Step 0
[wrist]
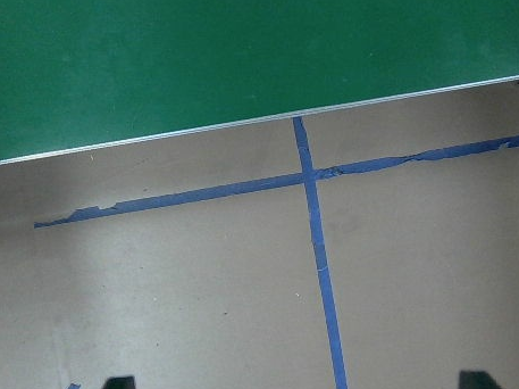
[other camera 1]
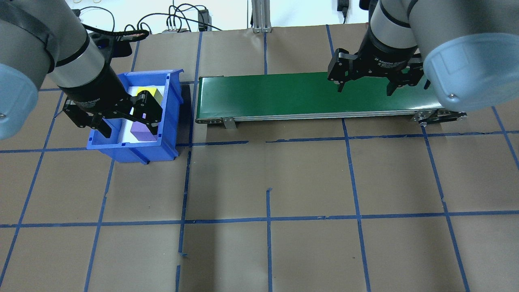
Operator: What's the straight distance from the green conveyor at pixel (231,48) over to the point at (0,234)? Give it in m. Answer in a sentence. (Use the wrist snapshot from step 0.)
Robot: distance from the green conveyor at pixel (231,48) to the point at (0,234) is roughly 0.267 metres
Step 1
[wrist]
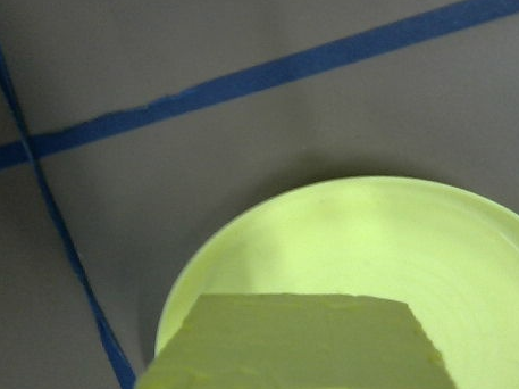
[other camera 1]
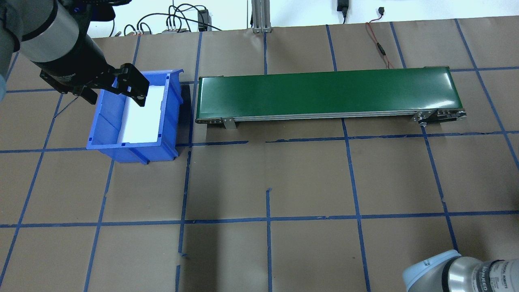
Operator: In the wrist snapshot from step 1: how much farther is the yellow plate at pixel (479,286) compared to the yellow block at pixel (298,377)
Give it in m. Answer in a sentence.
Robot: The range offset of the yellow plate at pixel (479,286) beyond the yellow block at pixel (298,377) is 0.125 metres.
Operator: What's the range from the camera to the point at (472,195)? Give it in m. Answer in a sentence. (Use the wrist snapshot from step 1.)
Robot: The camera is separated from the point at (472,195) by 0.218 metres.
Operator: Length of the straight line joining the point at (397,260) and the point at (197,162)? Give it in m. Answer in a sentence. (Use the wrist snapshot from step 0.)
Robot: Measured point to point, the point at (397,260) and the point at (197,162) are 0.202 metres apart.
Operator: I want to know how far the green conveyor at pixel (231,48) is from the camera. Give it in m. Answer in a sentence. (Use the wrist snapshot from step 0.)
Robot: The distance from the camera to the green conveyor at pixel (231,48) comes out to 0.403 metres.
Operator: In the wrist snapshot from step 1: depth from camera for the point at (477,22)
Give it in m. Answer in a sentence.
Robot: The point at (477,22) appears at a camera distance of 0.206 metres.
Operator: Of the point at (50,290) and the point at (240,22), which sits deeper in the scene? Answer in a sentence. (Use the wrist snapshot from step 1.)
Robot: Depth comparison of the point at (50,290) and the point at (240,22): the farther is the point at (50,290).
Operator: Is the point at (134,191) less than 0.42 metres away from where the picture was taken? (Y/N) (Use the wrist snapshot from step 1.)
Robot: Y.
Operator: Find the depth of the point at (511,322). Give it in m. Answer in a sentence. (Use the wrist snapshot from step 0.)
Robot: The point at (511,322) has a depth from the camera of 0.486 metres.
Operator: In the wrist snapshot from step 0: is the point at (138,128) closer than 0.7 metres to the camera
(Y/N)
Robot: Y.
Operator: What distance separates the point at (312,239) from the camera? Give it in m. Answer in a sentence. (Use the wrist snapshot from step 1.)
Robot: Measured from the camera, the point at (312,239) is 0.238 metres away.
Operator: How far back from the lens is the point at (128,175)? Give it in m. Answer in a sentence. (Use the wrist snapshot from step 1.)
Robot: The z-distance from the camera to the point at (128,175) is 0.241 metres.
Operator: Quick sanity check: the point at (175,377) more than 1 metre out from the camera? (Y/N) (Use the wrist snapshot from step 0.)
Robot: N.
